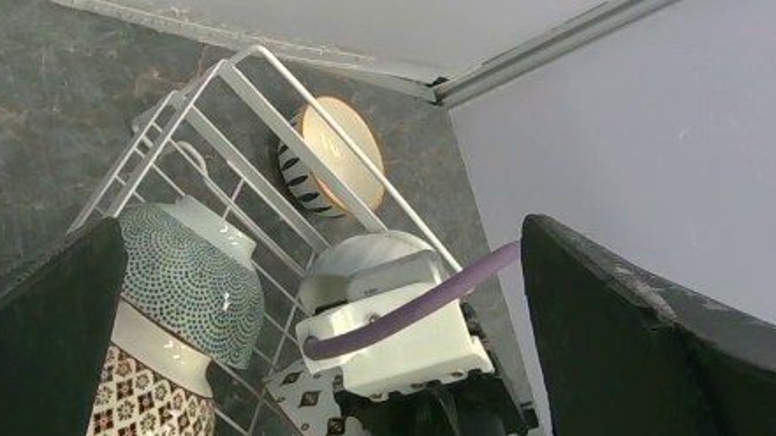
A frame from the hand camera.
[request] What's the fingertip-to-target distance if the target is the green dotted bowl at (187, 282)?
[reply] 19.6 cm
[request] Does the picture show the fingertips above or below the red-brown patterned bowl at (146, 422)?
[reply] above
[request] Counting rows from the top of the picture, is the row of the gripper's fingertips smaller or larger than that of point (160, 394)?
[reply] smaller
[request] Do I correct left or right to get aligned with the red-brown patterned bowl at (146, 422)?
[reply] left
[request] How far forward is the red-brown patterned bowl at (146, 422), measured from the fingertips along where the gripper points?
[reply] 0.9 cm
